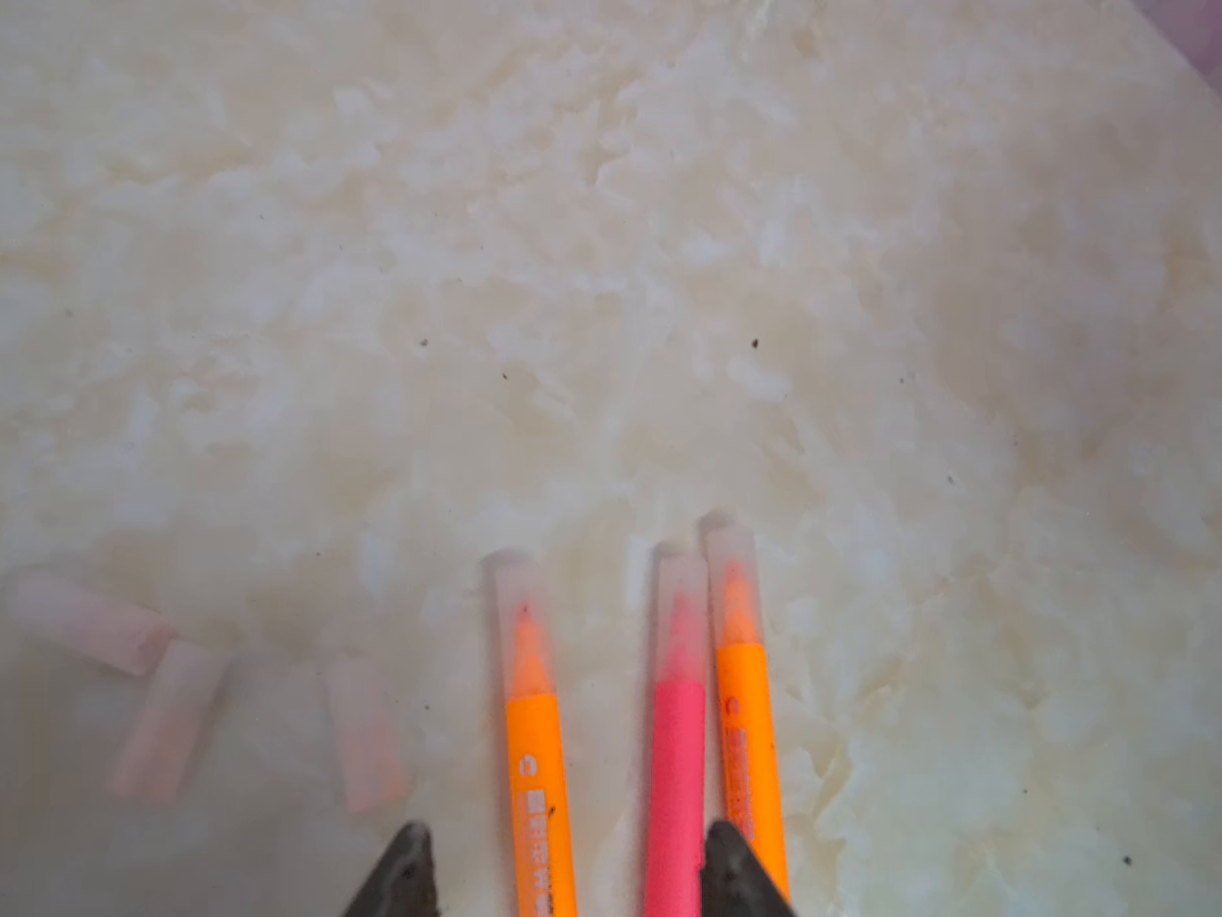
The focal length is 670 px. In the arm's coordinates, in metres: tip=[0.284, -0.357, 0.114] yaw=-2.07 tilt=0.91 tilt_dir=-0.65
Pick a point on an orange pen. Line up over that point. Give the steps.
Orange pen: pixel (542, 814)
Spot straight below the gripper: (491, 839)
Error right in the image ≈ 0.011 m
Error up in the image ≈ 0.006 m
Image right, in the arm's axes = (cos(yaw), sin(yaw)) = (cos(-2.07), sin(-2.07)) = (-0.479, -0.878)
Image up, in the arm's axes = (-sin(yaw), cos(yaw)) = (0.878, -0.479)
Move = error right × image right + error up × image up = 0.011 × (-0.479, -0.878) + 0.006 × (0.878, -0.479) = (0.000, -0.013) m
Target = tip + move = (0.284, -0.357) + (0.000, -0.013) = (0.284, -0.370) m
Distance to move = √(0.000² + (-0.013)²) = 0.013 m
Lined up already (within 0.02 m)? 0.013 < 0.02, so yes
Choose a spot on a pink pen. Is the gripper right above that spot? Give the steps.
Pink pen: pixel (671, 814)
Spot straight below the gripper: (491, 839)
Error right in the image ≈ 0.048 m
Error up in the image ≈ 0.006 m
Image right, in the arm's axes = (cos(yaw), sin(yaw)) = (cos(-2.07), sin(-2.07)) = (-0.479, -0.878)
Image up, in the arm's axes = (-sin(yaw), cos(yaw)) = (0.878, -0.479)
Move = error right × image right + error up × image up = 0.048 × (-0.479, -0.878) + 0.006 × (0.878, -0.479) = (-0.018, -0.045) m
Target = tip + move = (0.284, -0.357) + (-0.018, -0.045) = (0.266, -0.402) m
Distance to move = √((-0.018)² + (-0.045)²) = 0.048 m
Lined up (within 0.02 m)? 0.048 ≥ 0.02, so no
